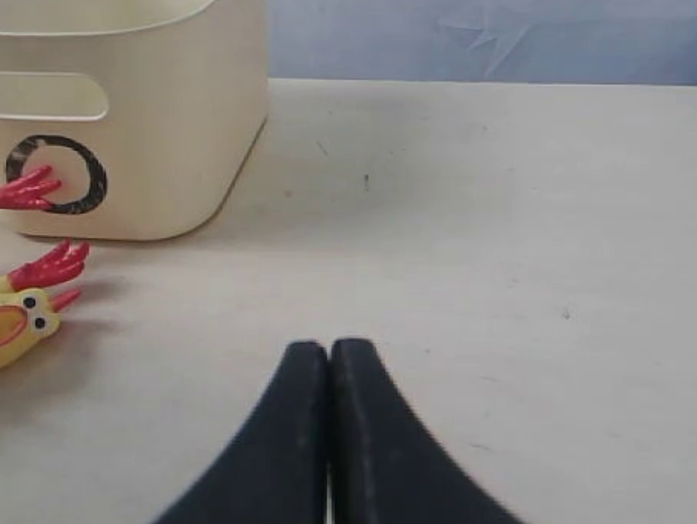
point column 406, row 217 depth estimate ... 19.4 inches.
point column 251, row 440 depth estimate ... 3.5 inches.
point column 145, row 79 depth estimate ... 15.8 inches.
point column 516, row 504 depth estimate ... 12.6 inches.
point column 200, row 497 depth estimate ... 3.0 inches.
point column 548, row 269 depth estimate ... 17.4 inches.
